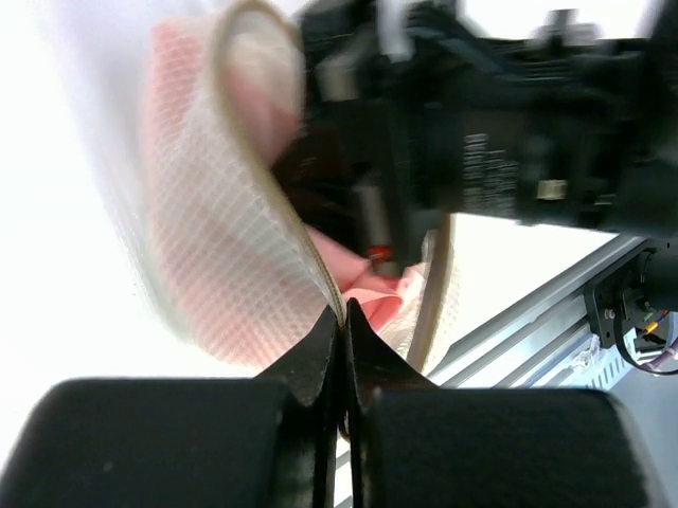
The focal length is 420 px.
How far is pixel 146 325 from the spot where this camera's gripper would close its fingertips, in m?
0.120

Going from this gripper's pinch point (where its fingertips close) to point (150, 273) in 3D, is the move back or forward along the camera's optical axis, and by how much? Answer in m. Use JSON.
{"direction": "forward", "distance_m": 0.063}

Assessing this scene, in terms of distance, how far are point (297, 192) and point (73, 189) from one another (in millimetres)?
108

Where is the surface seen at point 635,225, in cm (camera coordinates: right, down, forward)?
(8.4, -0.9, 11.9)

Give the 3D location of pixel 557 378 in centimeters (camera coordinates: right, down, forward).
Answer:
(19.7, 11.4, 38.1)

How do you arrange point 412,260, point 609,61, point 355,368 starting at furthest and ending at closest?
point 412,260 > point 609,61 > point 355,368

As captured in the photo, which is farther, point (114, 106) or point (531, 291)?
point (531, 291)

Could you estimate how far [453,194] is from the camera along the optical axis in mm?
138

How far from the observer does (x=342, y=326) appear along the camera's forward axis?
11.7 centimetres

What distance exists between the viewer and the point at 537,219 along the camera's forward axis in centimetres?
13.1

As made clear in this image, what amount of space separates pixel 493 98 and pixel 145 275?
0.592 ft

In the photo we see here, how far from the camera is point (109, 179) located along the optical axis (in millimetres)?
202

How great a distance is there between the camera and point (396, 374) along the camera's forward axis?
0.083m

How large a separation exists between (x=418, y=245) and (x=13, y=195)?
7.10 inches

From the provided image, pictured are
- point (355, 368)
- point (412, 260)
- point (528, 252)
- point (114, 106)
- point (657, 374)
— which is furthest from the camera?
point (657, 374)

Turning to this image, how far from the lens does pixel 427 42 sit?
0.395 ft

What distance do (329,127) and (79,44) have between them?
0.141 m

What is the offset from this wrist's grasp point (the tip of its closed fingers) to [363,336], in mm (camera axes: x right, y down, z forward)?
(7, 2, -42)

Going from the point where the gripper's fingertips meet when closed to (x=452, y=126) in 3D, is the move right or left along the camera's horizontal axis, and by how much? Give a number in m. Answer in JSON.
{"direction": "right", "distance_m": 0.035}

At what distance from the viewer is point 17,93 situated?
0.604 feet

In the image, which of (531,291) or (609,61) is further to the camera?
(531,291)

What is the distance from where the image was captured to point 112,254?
20.4cm

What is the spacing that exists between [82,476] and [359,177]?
12.2 centimetres

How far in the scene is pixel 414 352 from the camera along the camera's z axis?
0.180m

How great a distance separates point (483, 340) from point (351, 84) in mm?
270

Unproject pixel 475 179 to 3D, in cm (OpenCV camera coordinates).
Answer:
(4.1, -2.4, 13.0)

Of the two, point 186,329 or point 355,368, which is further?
point 186,329
